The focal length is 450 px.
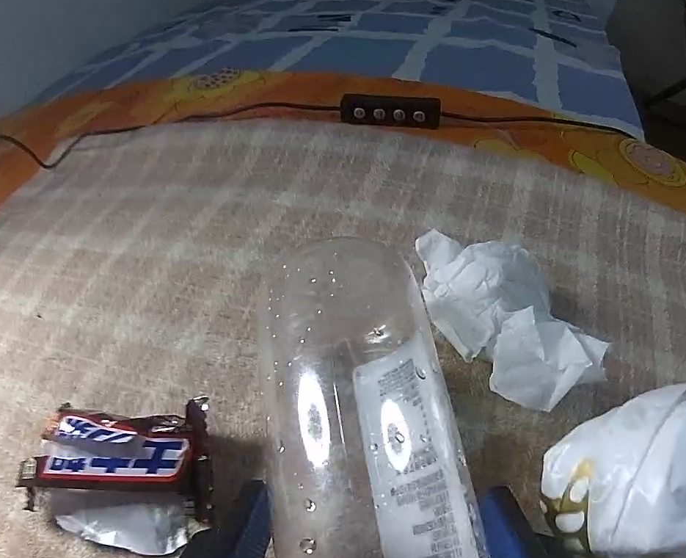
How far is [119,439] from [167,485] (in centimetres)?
2.4

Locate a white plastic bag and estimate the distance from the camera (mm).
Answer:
[662, 479], 70 mm

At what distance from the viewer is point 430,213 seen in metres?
0.224

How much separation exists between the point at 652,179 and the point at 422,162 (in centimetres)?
18.2

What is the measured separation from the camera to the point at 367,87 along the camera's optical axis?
36.1 centimetres

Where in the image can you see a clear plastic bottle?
(368, 449)

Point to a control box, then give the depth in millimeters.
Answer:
(389,115), 302 millimeters

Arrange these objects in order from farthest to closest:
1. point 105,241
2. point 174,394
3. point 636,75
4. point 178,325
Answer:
point 636,75, point 105,241, point 178,325, point 174,394

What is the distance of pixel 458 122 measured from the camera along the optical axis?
307 mm

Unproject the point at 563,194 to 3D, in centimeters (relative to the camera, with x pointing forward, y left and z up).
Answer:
(22.8, -12.0, 5.2)

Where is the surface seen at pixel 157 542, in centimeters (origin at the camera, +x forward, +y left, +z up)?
(12.4, 6.5, -8.5)

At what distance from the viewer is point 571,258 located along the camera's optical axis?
0.655 feet

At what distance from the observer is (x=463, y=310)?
0.150 m

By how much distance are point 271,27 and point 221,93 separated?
0.349m

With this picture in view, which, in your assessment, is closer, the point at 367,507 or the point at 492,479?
the point at 367,507

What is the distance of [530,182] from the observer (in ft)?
0.774

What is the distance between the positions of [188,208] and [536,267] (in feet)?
0.604

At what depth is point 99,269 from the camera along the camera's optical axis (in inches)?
8.73

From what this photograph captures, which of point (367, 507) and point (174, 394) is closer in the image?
point (367, 507)

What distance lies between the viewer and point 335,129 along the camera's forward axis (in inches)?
10.80
